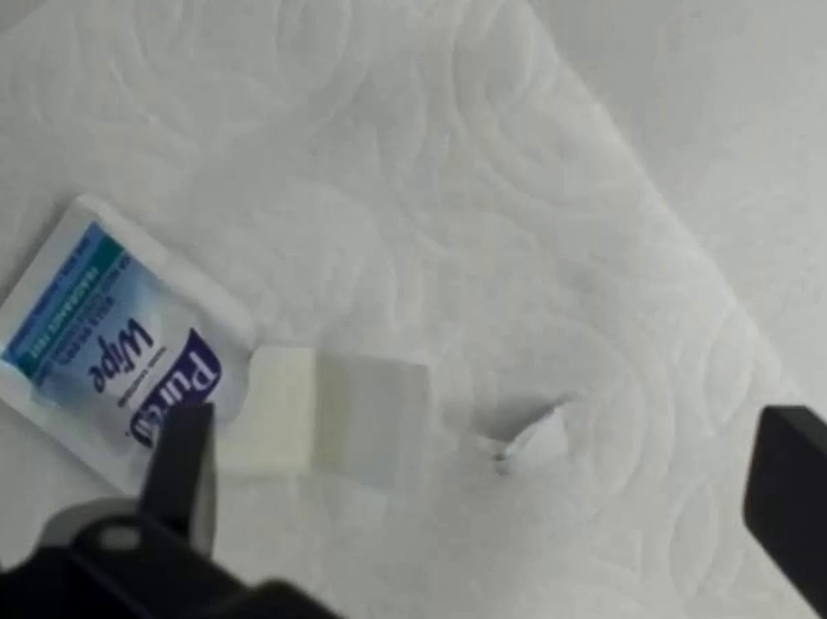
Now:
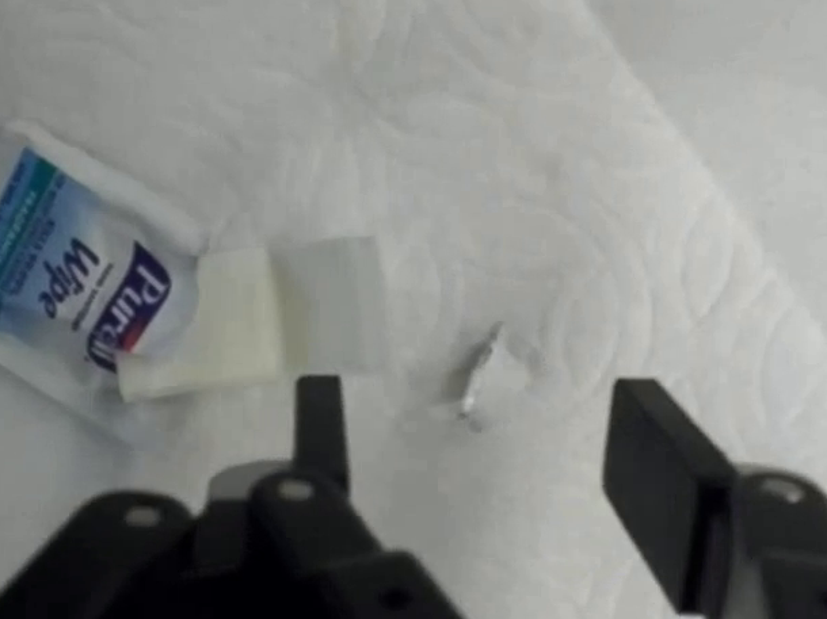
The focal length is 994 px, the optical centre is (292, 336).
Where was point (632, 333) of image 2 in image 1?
[657, 439]
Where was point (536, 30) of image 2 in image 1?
[568, 152]
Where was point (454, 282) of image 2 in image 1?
[490, 388]
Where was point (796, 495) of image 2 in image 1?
on the gripper
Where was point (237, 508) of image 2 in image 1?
on the gripper
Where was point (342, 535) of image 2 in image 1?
on the gripper
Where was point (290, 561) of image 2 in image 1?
on the gripper
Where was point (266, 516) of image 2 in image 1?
on the gripper
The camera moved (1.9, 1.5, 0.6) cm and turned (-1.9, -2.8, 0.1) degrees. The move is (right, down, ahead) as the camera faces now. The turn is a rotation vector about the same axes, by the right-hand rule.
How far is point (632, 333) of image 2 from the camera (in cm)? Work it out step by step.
In image 1: (657, 439)
Lens distortion: small
Without the rotation = (657, 439) rotated by (1.9, 2.8, -0.1) degrees = (712, 407)
Disparity in x = 712 - 632 = 80 px
Pixels from centre = 712 - 292 = 420 px
Depth = (focal length * move right - pixels from centre * move ahead) / disparity = (994 * 1.9 - 420 * 0.6) / 80 = (1888.6 - 252) / 80 = 1636.6 / 80 = 20.5 cm
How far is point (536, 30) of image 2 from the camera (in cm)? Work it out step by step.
In image 1: (568, 152)
Lens distortion: small
Without the rotation = (568, 152) rotated by (1.9, 2.8, -0.1) degrees = (623, 114)
Disparity in x = 623 - 536 = 87 px
Pixels from centre = 623 - 292 = 331 px
Depth = (focal length * move right - pixels from centre * move ahead) / disparity = (994 * 1.9 - 331 * 0.6) / 87 = (1888.6 - 198.6) / 87 = 1690 / 87 = 19.4 cm
